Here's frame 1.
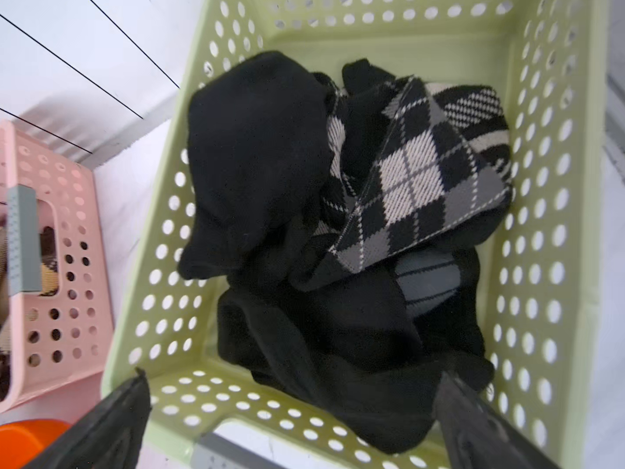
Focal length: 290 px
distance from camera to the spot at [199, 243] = 0.152 m
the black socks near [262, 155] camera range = 0.157 m
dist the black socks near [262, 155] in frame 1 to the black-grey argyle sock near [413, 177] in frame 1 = 0.084 m
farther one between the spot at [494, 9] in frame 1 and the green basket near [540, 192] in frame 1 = the spot at [494, 9] in frame 1
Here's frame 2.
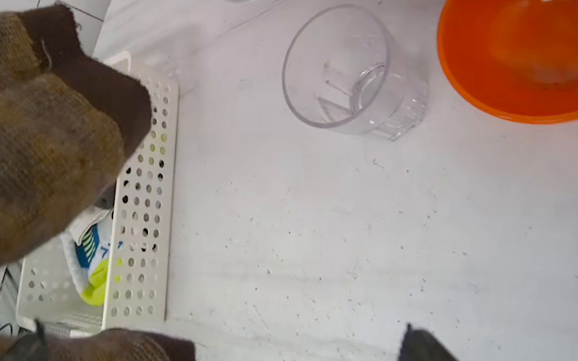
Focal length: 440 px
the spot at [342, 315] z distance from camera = 0.379 m
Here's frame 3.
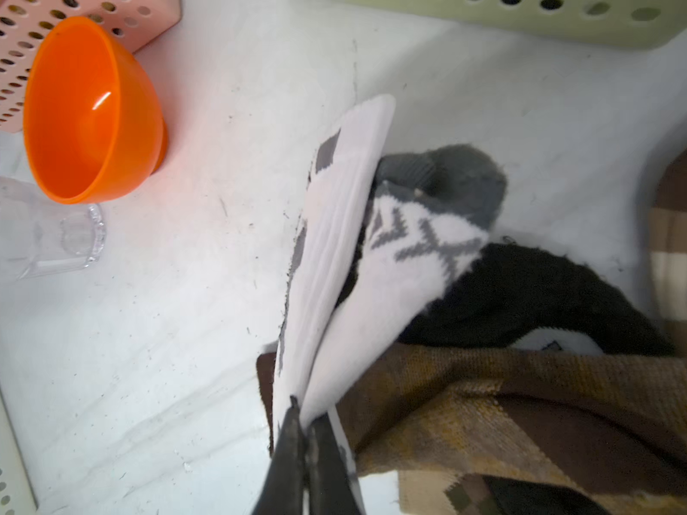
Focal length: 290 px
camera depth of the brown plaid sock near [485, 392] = 0.126 m
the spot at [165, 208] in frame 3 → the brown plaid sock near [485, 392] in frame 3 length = 0.239 m
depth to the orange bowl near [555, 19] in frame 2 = 0.300 m
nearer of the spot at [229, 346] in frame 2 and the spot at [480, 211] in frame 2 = the spot at [480, 211] in frame 2
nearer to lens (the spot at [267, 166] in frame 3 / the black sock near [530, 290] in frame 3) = the black sock near [530, 290] in frame 3
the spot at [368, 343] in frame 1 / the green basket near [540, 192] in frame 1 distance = 0.110 m
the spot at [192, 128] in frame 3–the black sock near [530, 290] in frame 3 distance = 0.234 m
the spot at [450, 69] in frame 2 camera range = 0.293 m
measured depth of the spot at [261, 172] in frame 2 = 0.448 m
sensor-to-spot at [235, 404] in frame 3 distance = 0.203 m
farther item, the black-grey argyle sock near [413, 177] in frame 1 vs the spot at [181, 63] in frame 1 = the spot at [181, 63] in frame 1
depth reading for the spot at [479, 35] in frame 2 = 0.310 m
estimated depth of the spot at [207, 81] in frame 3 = 0.200 m
